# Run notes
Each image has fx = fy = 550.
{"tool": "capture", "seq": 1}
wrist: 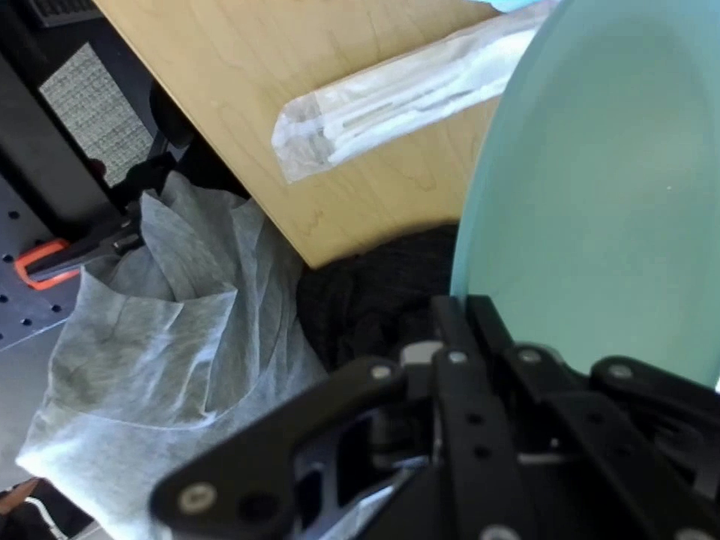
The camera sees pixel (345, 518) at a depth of 11.2 centimetres.
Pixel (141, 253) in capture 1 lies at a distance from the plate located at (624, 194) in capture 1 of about 27.5 centimetres.
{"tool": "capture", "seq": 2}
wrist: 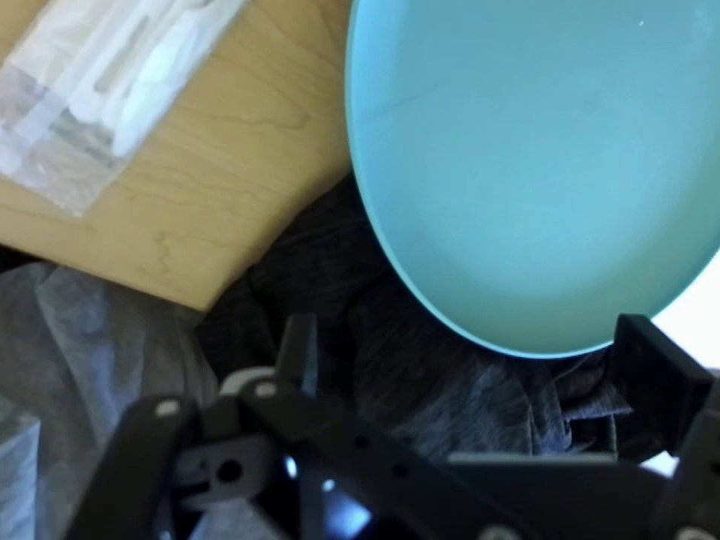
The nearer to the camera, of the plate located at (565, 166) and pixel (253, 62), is pixel (253, 62).
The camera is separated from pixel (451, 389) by 25.8 centimetres.
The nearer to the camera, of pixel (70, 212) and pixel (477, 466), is pixel (477, 466).
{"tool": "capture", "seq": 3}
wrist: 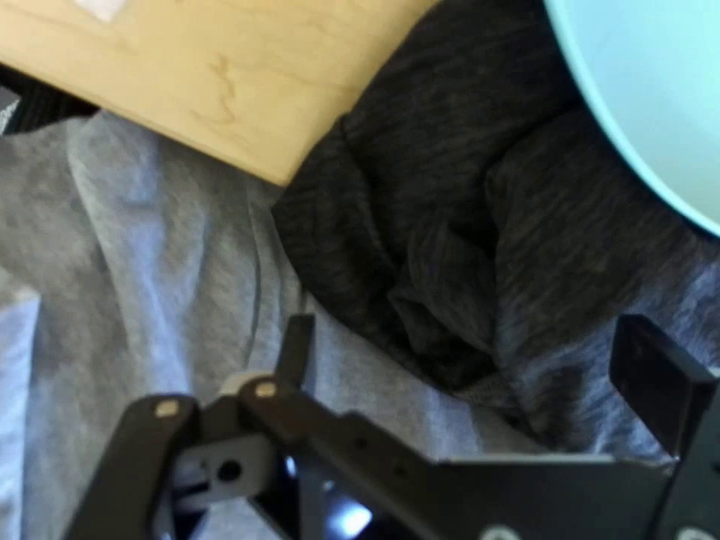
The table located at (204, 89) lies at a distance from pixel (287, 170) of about 3.9 centimetres.
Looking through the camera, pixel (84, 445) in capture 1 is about 27.9 centimetres away.
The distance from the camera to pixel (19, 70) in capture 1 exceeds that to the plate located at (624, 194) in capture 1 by 15.6 centimetres.
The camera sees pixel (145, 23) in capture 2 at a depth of 20.7 centimetres.
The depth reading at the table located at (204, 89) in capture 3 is 18.0 centimetres.
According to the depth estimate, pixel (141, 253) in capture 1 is 34.4 centimetres from the camera.
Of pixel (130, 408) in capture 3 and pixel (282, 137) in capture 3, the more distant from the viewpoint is pixel (282, 137) in capture 3.
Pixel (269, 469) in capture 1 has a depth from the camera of 9.1 centimetres.
